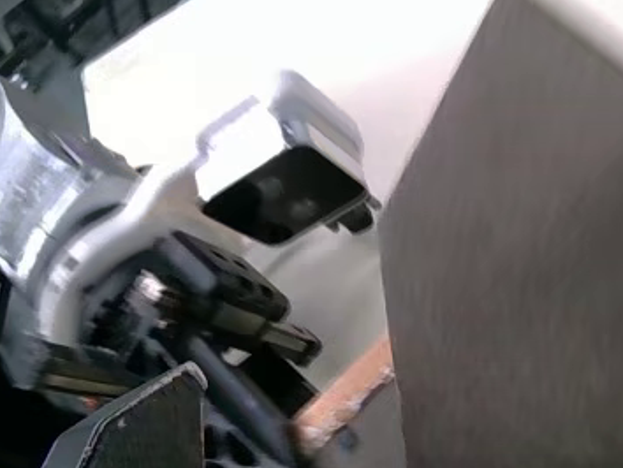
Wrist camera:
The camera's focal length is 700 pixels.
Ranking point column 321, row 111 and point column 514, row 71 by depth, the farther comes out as point column 321, row 111.
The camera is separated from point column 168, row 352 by 209 millimetres.
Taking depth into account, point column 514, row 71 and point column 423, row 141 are 16 millimetres apart.
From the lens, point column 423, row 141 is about 101 millimetres away.
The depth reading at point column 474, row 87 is 96 millimetres.
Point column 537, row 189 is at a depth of 88 millimetres.
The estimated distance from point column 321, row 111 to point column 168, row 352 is 87 millimetres.
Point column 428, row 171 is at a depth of 98 millimetres.
